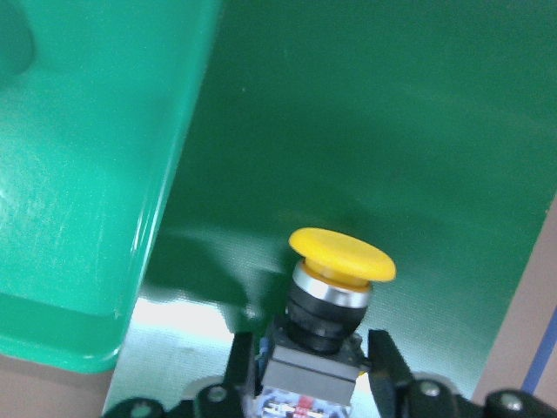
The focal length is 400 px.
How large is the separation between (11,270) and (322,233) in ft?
0.594

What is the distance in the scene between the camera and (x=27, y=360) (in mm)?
232

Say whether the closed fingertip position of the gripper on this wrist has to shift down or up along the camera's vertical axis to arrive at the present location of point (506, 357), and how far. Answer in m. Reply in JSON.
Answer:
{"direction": "down", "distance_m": 0.037}

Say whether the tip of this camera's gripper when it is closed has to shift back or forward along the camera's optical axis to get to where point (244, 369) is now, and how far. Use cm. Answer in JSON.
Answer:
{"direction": "back", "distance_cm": 3.5}

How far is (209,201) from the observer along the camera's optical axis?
6.37 inches

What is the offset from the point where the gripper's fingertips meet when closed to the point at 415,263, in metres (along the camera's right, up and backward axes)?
(0.045, 0.035, -0.011)

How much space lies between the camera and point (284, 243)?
166mm

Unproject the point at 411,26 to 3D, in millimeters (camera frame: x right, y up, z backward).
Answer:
(51, 71, -158)

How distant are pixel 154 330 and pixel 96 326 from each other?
7.5 centimetres

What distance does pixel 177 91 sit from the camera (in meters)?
0.207

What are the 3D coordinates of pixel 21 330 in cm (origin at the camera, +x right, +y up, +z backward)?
(-13.6, -6.4, -21.2)

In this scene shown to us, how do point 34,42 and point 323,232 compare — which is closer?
point 323,232

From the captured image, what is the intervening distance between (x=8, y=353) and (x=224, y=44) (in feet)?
0.622

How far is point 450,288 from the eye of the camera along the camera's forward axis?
17.3 centimetres

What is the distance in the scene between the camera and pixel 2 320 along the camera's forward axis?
0.213 metres

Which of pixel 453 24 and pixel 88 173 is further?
pixel 88 173

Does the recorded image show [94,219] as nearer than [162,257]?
No

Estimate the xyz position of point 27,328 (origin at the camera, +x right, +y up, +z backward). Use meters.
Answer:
(-0.134, -0.064, -0.214)

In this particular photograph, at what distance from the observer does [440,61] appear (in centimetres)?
16.0

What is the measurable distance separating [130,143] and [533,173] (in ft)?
0.632

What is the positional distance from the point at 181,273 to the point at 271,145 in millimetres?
64

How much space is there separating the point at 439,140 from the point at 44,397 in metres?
0.255

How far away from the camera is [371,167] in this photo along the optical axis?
0.540ft

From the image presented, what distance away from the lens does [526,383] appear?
0.260 m

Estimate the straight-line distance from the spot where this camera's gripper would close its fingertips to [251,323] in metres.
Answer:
0.028
